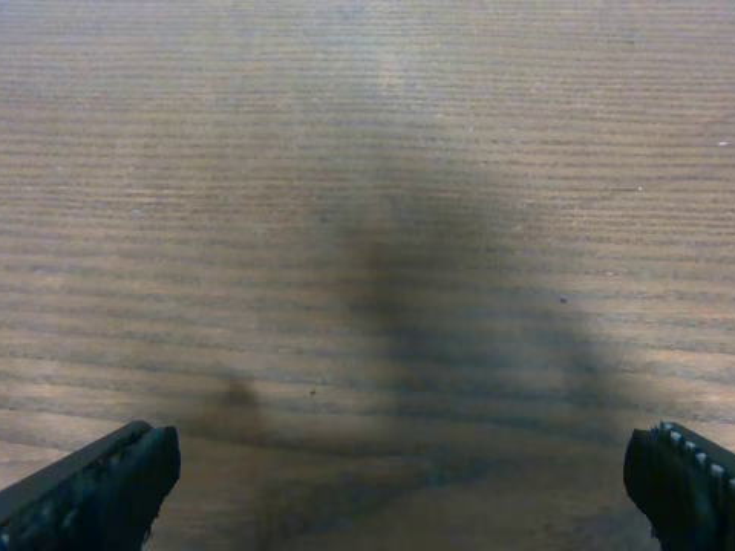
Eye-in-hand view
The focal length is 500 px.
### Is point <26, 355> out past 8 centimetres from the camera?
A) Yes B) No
A

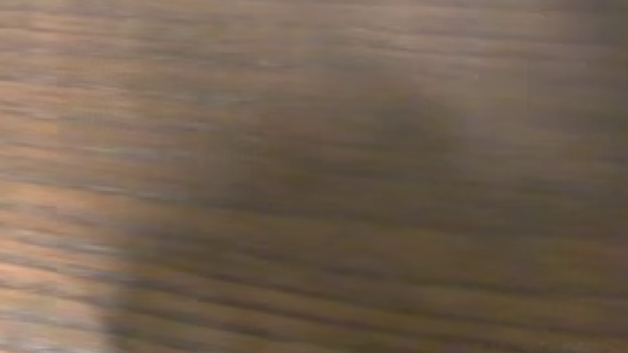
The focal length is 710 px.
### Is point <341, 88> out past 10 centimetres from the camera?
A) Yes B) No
A

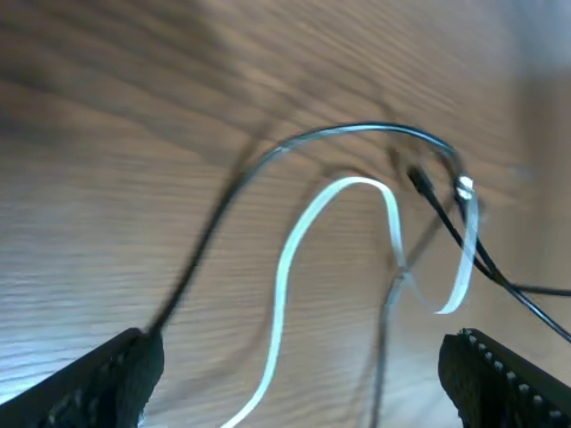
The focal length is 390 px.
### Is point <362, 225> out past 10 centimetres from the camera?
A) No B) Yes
B

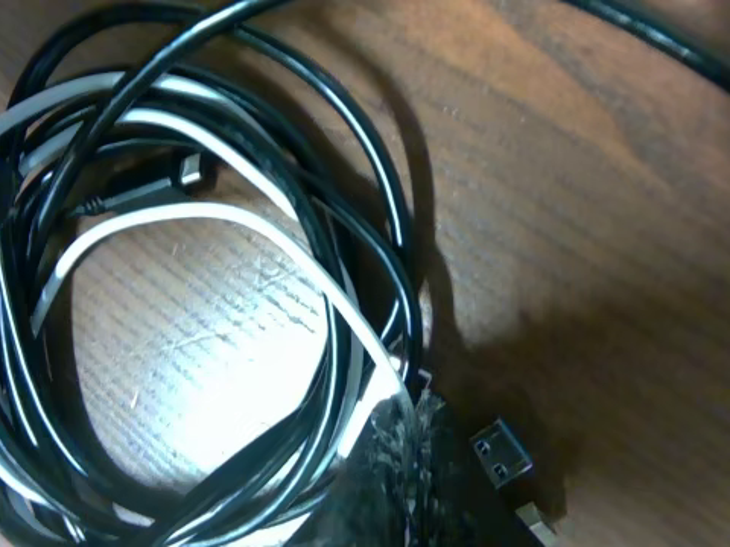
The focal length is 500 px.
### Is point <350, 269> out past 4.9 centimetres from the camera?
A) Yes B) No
A

